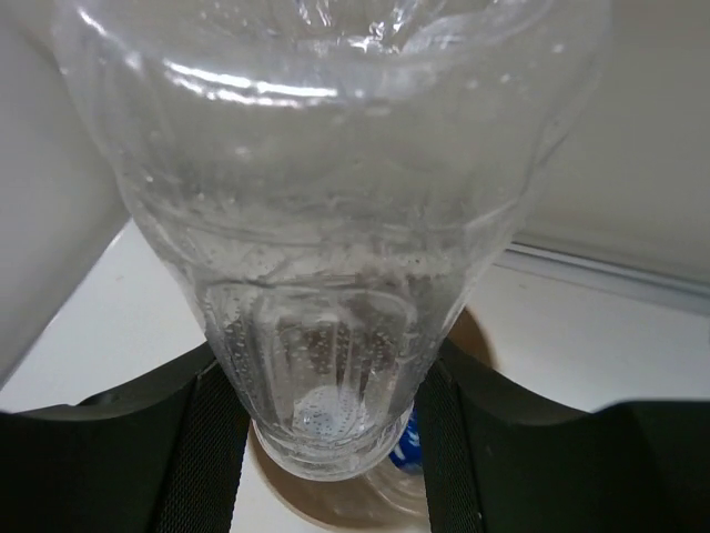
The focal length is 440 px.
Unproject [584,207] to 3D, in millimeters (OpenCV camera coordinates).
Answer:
(263, -76, 497)

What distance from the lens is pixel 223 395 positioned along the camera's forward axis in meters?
0.103

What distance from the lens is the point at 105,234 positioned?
94.4cm

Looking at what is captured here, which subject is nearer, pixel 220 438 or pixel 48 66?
pixel 220 438

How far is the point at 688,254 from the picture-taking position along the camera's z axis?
1.599 ft

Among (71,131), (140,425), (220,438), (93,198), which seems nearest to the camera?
(140,425)

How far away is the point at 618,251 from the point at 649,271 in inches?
1.81

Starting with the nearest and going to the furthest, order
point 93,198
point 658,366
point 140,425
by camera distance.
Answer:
point 140,425
point 658,366
point 93,198

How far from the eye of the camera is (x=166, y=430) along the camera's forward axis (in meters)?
0.072

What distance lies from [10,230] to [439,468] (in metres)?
0.957

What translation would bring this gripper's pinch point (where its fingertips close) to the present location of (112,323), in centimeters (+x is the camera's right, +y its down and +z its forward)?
(-42.8, 7.4, 62.2)

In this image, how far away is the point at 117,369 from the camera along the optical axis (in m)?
0.715

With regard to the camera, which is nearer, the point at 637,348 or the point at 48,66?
the point at 637,348

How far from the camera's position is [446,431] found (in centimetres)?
8.7

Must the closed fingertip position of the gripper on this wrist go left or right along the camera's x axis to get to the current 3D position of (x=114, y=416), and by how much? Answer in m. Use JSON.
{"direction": "left", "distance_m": 0.027}

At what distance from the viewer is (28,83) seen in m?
0.746

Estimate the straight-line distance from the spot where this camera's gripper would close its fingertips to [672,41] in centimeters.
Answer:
34.2

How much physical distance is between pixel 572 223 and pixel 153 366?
648 mm

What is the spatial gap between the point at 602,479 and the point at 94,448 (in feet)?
0.184

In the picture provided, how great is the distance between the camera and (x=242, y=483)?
0.552m

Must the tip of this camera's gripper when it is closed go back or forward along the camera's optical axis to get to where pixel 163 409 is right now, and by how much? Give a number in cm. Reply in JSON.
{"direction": "back", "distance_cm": 7.8}

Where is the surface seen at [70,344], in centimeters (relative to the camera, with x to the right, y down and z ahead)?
(-51.6, 12.9, 77.8)

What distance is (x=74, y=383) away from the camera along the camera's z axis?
0.727 meters

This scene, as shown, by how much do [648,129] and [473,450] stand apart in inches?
16.63

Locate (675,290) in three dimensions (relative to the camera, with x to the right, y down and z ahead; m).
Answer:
(0.382, 0.021, 0.514)

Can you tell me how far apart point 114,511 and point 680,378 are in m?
0.565

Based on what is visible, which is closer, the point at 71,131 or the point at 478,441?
the point at 478,441
